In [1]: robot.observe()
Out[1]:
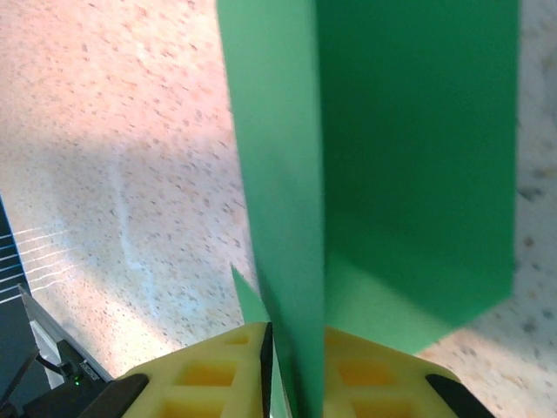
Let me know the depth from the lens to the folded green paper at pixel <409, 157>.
3.5 in
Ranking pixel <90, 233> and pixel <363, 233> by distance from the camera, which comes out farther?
Pixel <90, 233>
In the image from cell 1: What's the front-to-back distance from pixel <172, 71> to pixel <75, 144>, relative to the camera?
3.9 in
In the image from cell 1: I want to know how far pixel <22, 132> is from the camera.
13.3 in
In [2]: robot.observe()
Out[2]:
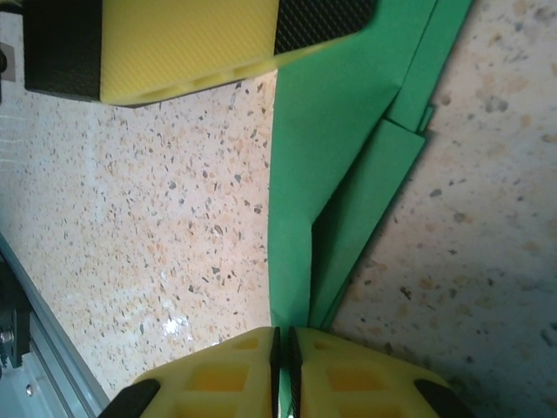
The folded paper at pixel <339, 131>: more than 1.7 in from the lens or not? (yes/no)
Yes
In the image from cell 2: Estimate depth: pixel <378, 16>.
2.8 in
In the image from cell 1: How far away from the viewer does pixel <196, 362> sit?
2.7 in
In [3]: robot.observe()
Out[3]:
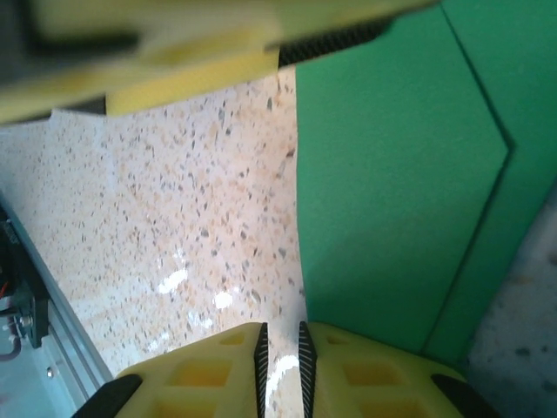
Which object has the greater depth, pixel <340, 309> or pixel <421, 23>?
Pixel <340, 309>
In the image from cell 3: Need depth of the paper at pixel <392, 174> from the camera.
2.8 in
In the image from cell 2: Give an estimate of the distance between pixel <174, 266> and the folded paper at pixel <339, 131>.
3.5 in
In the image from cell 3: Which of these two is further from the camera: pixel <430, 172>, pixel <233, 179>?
Pixel <233, 179>
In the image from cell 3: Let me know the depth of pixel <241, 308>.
4.5 in
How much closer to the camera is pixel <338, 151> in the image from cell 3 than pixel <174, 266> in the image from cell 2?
2.1 in
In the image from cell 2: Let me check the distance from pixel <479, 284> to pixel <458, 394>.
0.9 in
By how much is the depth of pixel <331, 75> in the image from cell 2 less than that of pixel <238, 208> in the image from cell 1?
2.8 in
